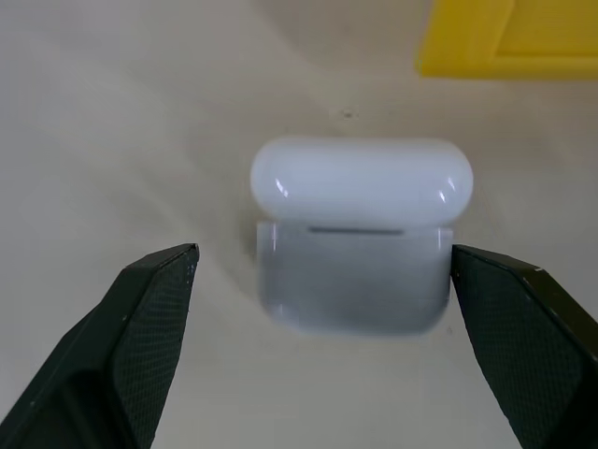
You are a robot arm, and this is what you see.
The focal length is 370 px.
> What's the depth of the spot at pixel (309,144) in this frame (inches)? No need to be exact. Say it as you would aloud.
three inches
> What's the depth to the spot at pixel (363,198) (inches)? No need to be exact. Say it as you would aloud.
three inches
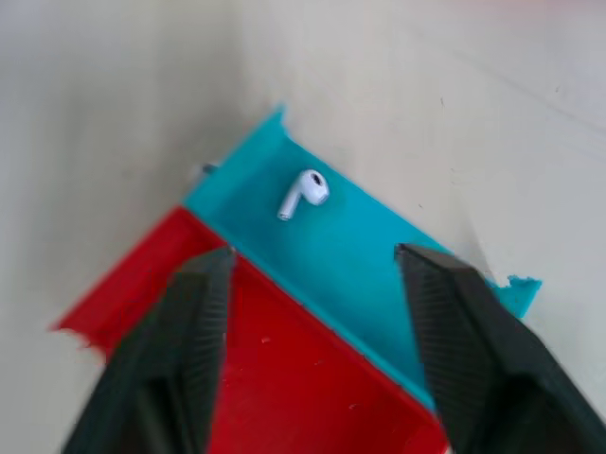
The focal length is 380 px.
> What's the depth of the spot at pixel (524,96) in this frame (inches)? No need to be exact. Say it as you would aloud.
ten inches
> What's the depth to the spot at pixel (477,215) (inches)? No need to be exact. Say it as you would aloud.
nine inches
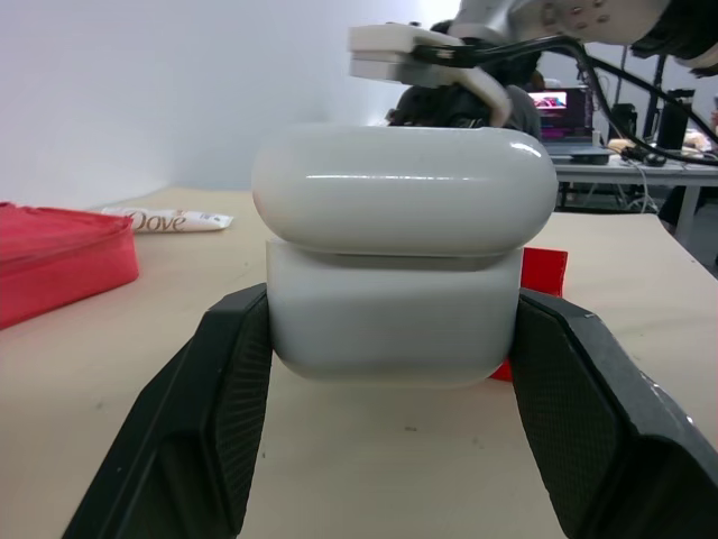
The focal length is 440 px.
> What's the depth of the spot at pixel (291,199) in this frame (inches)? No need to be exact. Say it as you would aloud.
three inches
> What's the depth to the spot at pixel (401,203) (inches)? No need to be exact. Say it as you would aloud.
three inches
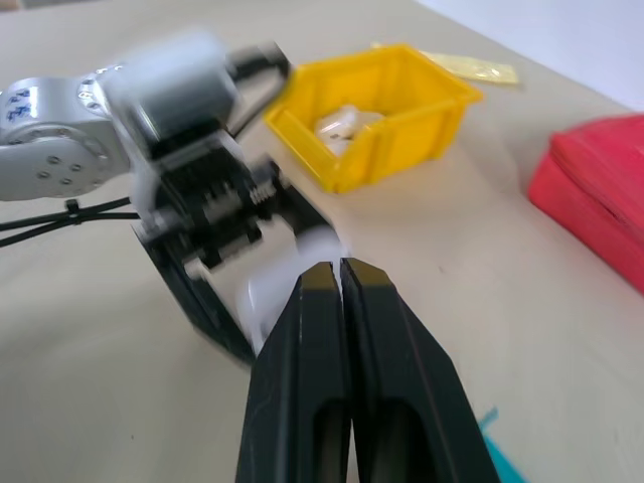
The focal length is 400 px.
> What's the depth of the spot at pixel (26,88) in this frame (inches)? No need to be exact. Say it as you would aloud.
eight inches
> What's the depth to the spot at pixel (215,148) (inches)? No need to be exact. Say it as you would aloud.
seven inches
